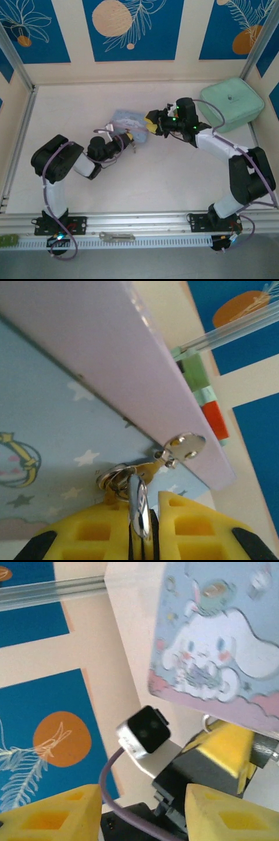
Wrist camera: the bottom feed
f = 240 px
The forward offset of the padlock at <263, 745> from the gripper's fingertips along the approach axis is 0.08 metres.
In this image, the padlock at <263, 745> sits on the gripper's right.
